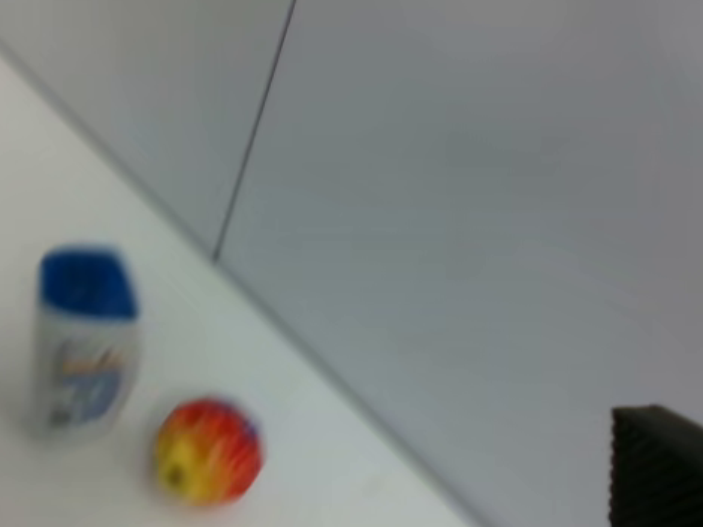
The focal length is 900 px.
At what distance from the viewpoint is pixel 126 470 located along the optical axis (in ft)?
1.71

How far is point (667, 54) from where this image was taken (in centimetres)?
41.8

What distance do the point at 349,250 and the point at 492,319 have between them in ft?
0.38

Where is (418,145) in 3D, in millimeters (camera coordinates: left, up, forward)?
(-39, 69, 535)

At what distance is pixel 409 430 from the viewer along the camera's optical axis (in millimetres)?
624

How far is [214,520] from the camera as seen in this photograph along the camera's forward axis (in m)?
0.52

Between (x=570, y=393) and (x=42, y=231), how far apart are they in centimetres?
37.1

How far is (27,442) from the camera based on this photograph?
52.0cm

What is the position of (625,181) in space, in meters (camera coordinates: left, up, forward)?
(-0.136, 0.040, 0.452)

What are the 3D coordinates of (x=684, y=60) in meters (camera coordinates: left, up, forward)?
(-0.150, 0.091, 0.414)

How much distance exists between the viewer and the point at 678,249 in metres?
0.45

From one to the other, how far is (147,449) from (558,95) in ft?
1.02

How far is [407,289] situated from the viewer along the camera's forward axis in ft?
1.91

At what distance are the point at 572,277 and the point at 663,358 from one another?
0.06 m

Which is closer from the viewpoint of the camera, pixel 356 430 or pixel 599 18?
pixel 599 18

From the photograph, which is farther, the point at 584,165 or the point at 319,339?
the point at 319,339

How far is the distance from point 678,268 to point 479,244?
118 millimetres

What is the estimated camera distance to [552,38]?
45.4cm

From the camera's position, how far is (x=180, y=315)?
61.4 cm

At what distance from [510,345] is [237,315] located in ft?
0.67
